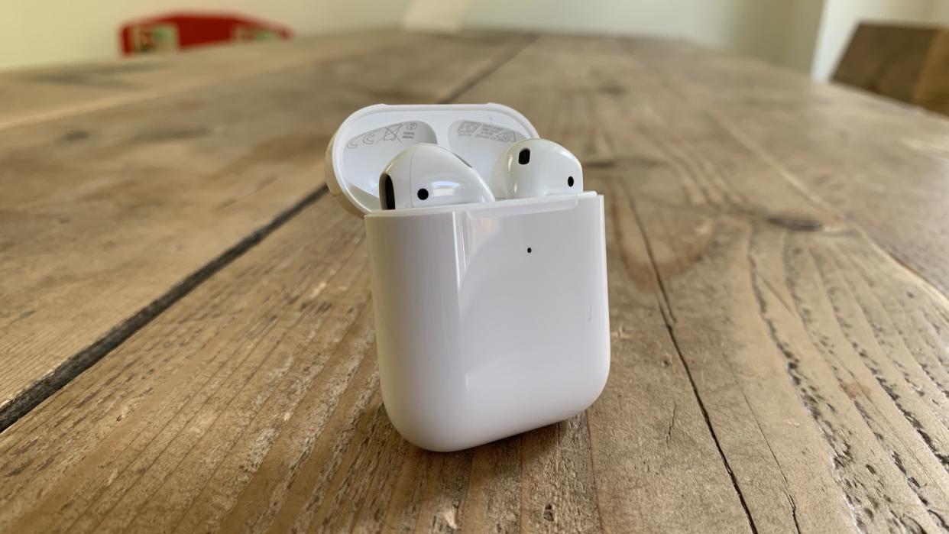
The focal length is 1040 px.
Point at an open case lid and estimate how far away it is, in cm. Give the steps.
Location: (408, 130)
Opposite edges: (322, 164), (524, 117)
Apparent span = √((524 - 322)² + (164 - 117)²) = 207 px
Actual span ≈ 4.1 cm
Distance from the camera = focal length × actual span / apparent span = 1040 × 4.1 / 207 = 20.6 cm
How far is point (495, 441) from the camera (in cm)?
18.8
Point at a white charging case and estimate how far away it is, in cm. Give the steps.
Location: (475, 286)
Opposite edges: (404, 106), (532, 428)
Apparent span = √((532 - 404)² + (428 - 106)²) = 347 px
Actual span ≈ 6.1 cm
Distance from the camera = focal length × actual span / apparent span = 1040 × 6.1 / 347 = 18.3 cm
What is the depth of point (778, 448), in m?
0.190
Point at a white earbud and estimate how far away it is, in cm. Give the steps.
Location: (430, 179)
Opposite edges: (379, 179), (487, 184)
Apparent span = √((487 - 379)² + (184 - 179)²) = 108 px
Actual span ≈ 1.9 cm
Distance from the camera = focal length × actual span / apparent span = 1040 × 1.9 / 108 = 18.3 cm
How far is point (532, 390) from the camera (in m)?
0.185
